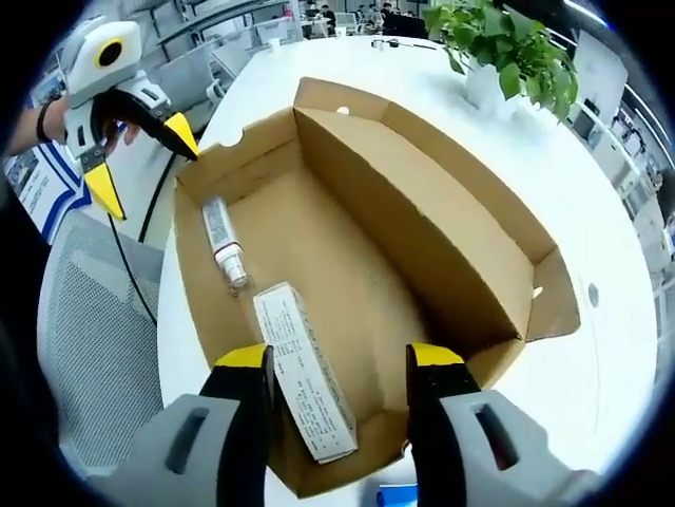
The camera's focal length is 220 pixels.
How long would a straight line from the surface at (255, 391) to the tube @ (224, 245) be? about 16.7cm
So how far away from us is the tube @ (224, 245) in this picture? about 19.9cm
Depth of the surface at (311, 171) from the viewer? about 27.1cm
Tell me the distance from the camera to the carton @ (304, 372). about 11.0cm
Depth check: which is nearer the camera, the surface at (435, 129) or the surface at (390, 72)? the surface at (435, 129)
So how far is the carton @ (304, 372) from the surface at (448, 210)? about 14.5cm
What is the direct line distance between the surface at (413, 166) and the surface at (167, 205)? about 197.8cm
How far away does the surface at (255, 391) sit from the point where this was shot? about 6.4cm
